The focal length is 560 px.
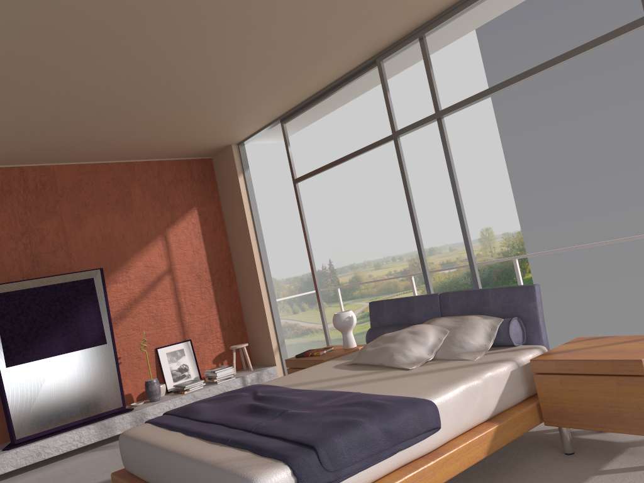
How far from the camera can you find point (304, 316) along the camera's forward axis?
78.5 ft

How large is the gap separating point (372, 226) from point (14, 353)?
19305 millimetres

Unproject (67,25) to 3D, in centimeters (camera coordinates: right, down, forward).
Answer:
(-160, -136, 352)

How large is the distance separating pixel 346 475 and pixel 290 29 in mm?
3208

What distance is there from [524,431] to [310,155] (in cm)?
2169

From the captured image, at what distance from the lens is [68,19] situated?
136 inches

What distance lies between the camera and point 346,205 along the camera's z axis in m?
24.1

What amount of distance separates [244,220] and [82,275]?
6.77 feet

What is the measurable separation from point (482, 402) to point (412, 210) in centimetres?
228

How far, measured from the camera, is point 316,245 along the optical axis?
947 inches

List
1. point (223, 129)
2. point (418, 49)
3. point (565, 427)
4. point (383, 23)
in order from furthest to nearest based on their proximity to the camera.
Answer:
1. point (223, 129)
2. point (418, 49)
3. point (383, 23)
4. point (565, 427)

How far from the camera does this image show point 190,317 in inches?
278

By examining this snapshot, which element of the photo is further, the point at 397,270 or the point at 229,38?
the point at 397,270

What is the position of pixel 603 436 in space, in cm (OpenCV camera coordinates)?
(169, 117, 335)

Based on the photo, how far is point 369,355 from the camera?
4.06 metres

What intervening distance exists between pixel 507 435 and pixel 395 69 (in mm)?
3817

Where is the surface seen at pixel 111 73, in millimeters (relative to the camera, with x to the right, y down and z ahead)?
(-1642, -1308, 4352)

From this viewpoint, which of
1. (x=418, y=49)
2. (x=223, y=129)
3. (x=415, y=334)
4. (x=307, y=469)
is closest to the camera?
(x=307, y=469)

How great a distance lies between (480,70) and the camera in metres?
24.1

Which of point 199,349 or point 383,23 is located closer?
point 383,23

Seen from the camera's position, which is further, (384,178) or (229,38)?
(384,178)

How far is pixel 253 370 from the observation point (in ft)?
23.0

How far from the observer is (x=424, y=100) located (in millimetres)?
24160
